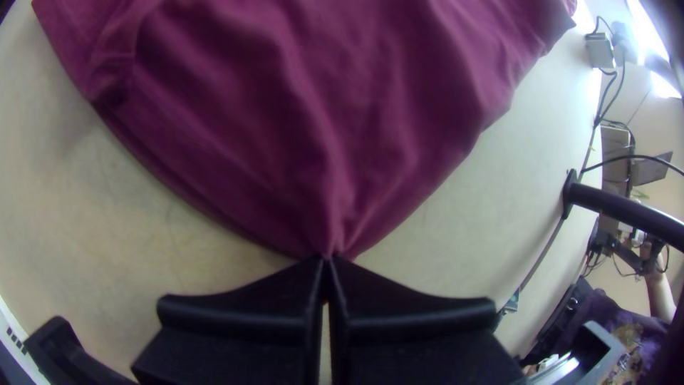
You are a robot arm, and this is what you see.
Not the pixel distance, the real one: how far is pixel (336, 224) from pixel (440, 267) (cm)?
about 8.9 cm

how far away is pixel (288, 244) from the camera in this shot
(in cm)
about 11.3 cm

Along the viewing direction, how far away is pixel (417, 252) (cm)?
about 13.8 cm

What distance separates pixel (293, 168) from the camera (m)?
about 0.103 m

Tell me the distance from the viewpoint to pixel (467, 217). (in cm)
about 14.2 cm

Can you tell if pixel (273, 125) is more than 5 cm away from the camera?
yes

